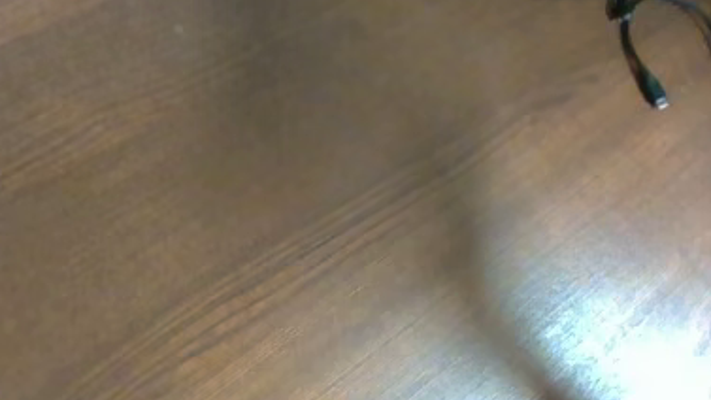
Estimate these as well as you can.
Which object lies further away from the lens, the spot at [63, 136] or the spot at [444, 178]? Answer in a sentence.
Answer: It's the spot at [444, 178].
depth check: the spot at [423, 2] beyond the spot at [632, 0]? (yes/no)
Answer: no
Find the depth of the spot at [608, 119]. Tell me briefly.
Answer: Around 24.2 in.
